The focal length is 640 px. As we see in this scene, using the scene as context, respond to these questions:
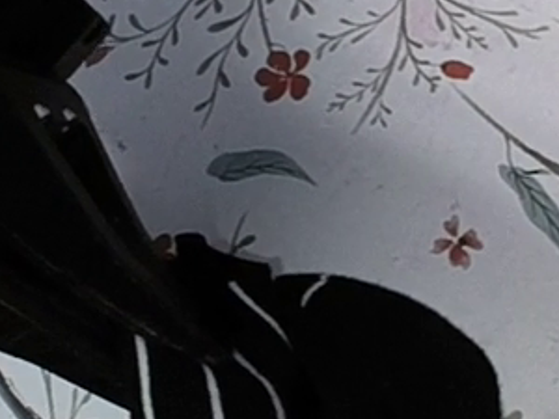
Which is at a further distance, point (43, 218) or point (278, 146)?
point (278, 146)

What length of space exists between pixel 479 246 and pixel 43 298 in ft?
0.30

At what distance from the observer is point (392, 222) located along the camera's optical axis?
144 millimetres

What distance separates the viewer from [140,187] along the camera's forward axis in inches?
7.09

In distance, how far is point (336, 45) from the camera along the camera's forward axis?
0.17 m

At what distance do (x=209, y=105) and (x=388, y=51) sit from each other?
54 mm

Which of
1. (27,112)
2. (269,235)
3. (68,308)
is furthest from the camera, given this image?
(269,235)

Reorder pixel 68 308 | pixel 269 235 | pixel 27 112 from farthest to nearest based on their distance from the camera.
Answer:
pixel 269 235
pixel 68 308
pixel 27 112

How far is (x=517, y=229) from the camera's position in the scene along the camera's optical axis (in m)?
0.13

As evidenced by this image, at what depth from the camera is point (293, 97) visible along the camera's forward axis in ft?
0.55

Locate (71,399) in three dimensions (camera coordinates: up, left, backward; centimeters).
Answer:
(-5.3, 5.7, -16.3)

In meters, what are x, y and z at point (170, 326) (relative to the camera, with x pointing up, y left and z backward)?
(-0.023, 0.021, -0.119)

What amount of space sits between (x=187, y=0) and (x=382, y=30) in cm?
7.3

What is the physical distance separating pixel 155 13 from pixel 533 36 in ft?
0.41

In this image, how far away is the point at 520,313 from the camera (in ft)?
0.41

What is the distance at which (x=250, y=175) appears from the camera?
0.542ft

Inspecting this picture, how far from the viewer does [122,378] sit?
126 mm

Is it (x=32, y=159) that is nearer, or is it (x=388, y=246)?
(x=32, y=159)

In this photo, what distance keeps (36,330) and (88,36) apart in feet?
0.24

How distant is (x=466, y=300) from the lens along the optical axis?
0.426ft

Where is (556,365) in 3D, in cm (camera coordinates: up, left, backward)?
(-3.2, -5.5, -11.7)

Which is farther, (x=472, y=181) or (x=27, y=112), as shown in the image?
(x=472, y=181)

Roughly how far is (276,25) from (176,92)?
0.120 ft
